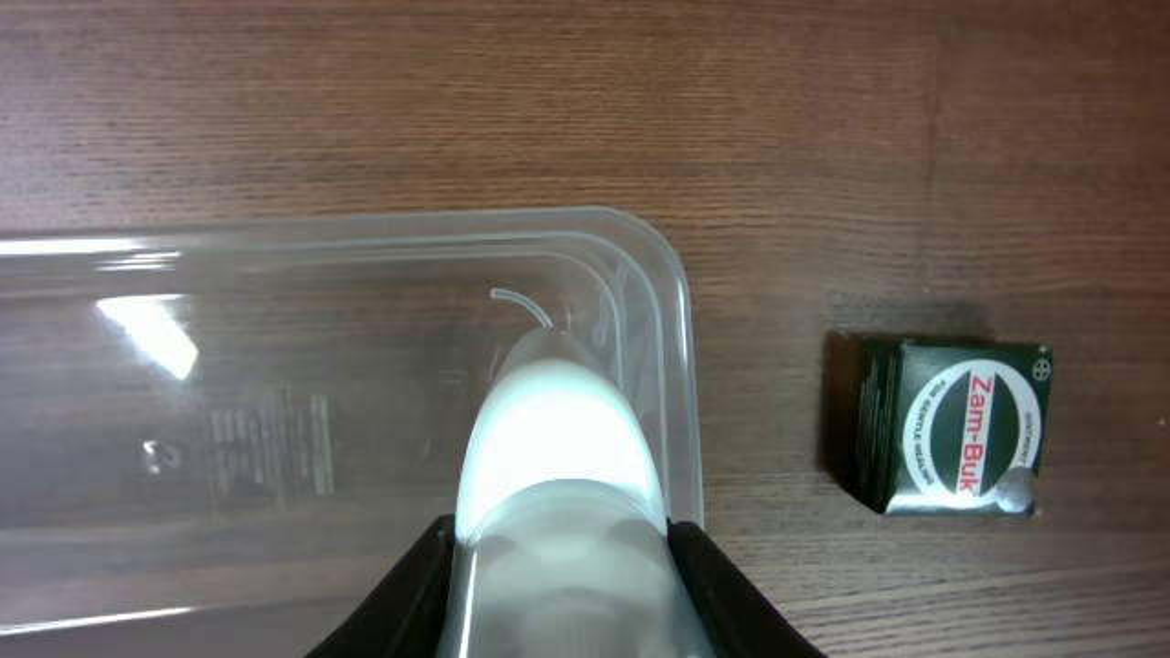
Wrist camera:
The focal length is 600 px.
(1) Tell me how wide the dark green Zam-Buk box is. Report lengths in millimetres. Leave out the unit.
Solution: 67
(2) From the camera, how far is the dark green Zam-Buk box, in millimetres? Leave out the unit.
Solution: 211
